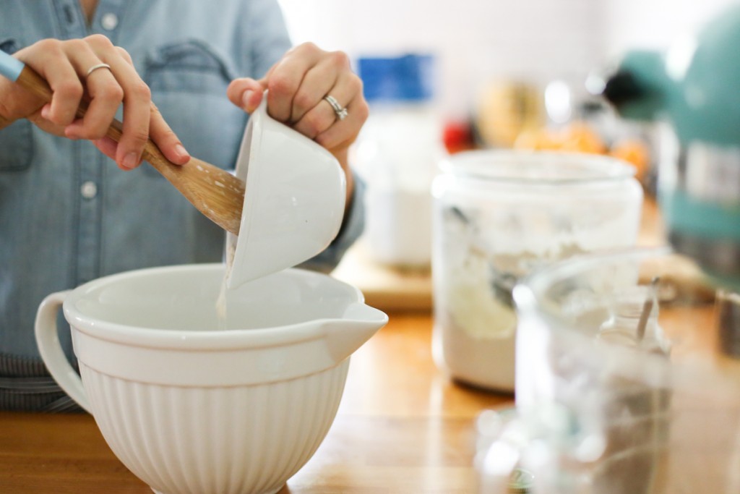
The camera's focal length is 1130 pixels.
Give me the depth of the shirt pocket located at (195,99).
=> Approximately 99.5 cm.
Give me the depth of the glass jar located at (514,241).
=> Approximately 97.9 cm.
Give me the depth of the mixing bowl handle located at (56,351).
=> Approximately 80.8 cm.
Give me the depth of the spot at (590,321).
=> Approximately 68.9 cm.
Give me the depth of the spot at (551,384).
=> Approximately 61.0 cm.
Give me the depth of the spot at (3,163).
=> Approximately 93.7 cm.
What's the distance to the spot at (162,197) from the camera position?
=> Approximately 98.9 cm.
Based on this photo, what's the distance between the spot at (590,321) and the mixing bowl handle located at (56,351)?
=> Approximately 37.8 cm.
